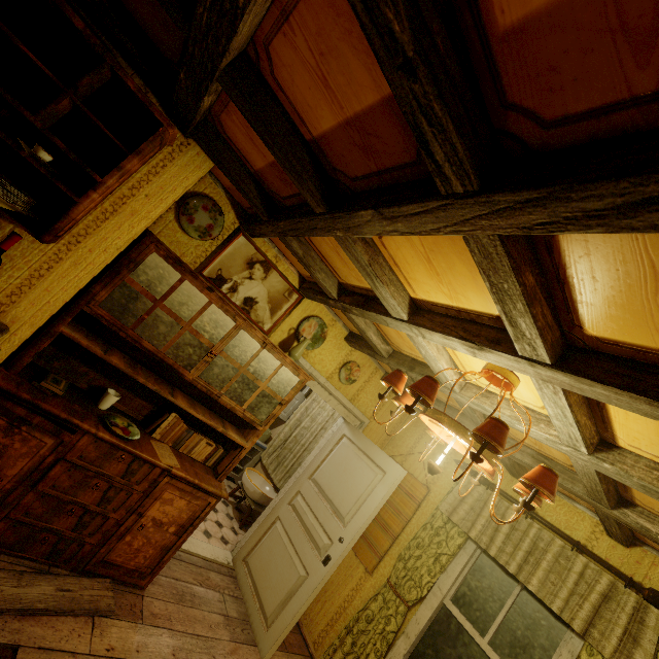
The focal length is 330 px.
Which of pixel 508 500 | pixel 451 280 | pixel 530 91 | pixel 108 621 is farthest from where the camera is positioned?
pixel 508 500

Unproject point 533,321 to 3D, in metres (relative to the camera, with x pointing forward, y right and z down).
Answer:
(1.20, 0.75, -0.03)

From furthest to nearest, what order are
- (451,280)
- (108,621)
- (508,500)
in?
1. (508,500)
2. (108,621)
3. (451,280)

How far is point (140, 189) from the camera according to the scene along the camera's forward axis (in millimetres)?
2102

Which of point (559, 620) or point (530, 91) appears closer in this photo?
point (530, 91)

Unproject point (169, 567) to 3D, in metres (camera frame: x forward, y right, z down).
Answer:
(3.11, -1.51, 2.25)

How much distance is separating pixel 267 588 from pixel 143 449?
2086 millimetres

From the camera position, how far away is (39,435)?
206 cm

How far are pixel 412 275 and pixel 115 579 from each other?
316 centimetres

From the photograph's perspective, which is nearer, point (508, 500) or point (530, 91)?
point (530, 91)

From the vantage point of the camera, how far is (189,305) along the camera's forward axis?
2475 millimetres

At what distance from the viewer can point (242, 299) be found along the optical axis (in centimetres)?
315

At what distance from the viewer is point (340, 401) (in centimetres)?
398

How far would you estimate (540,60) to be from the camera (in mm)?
692

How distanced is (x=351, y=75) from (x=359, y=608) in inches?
179

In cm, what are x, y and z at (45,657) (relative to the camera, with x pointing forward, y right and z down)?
(188, -161, 187)

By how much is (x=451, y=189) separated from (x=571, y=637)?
352 cm

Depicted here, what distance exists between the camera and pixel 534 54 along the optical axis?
69 cm

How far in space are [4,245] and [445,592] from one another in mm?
4362

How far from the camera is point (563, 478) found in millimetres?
2477

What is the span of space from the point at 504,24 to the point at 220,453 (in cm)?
333

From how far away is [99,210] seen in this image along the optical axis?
202cm

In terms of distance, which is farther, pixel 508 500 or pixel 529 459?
pixel 508 500
